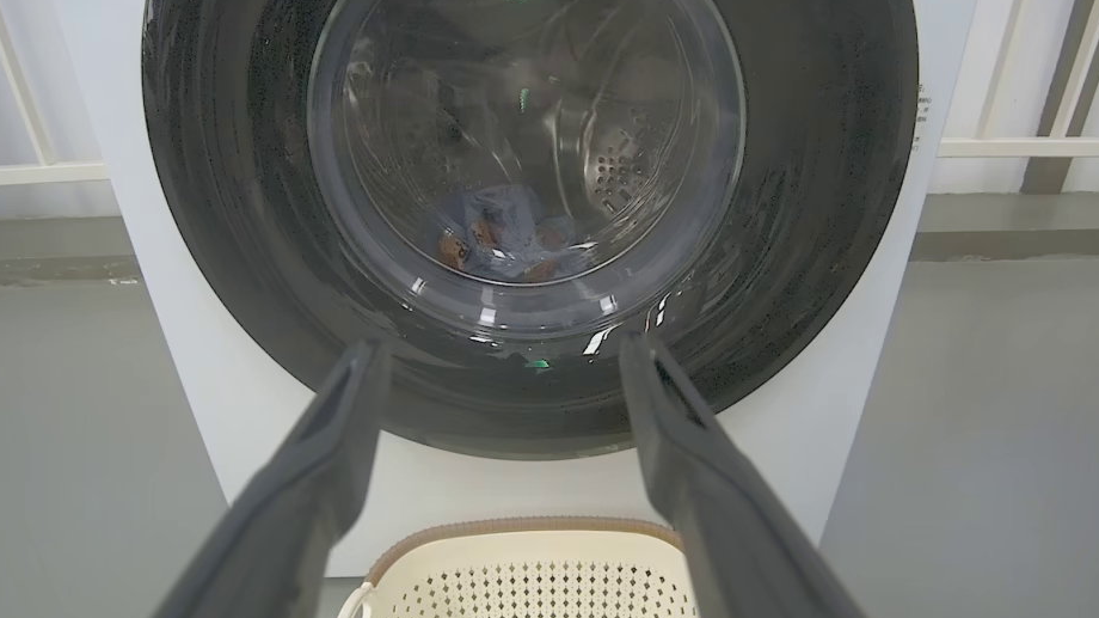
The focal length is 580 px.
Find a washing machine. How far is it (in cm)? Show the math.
Pixel: (519, 78)
Endpoints: (120, 203), (921, 203)
Size in the image = 921 - 120 = 801 px
Physical size ~ 56.7 cm
Distance from the camera = focal length * physical size / size in the image = 580 * 56.7 / 801 = 41.1 cm
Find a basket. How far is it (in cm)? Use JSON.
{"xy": [519, 604], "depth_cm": 52.0}
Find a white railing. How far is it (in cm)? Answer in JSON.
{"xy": [47, 170], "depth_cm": 114.3}
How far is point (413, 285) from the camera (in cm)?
45.6
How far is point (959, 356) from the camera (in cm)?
88.6
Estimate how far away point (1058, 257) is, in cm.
117.1
